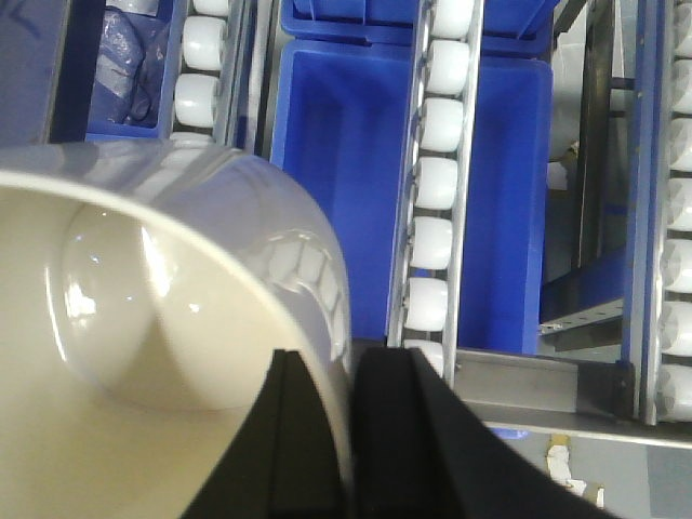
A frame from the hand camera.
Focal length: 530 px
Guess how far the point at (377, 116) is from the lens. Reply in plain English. The z-distance from the camera to the point at (377, 116) is 83.8 cm.
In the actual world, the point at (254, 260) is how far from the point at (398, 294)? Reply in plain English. The distance from the point at (254, 260) to the point at (398, 294) is 22.6 cm.
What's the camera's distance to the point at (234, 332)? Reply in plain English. Relative to the camera, the point at (234, 332) sits at a depth of 16.6 cm.
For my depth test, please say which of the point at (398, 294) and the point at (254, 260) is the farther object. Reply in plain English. Comparing the point at (254, 260) and the point at (398, 294), the more distant object is the point at (398, 294).
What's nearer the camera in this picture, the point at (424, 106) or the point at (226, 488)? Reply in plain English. Checking the point at (424, 106) against the point at (226, 488), the one with less depth is the point at (226, 488).
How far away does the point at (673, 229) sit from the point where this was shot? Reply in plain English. The camera is separated from the point at (673, 229) by 32.1 cm.
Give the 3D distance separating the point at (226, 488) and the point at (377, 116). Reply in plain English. Measured point to point, the point at (226, 488) and the point at (377, 116) are 80.4 cm apart.
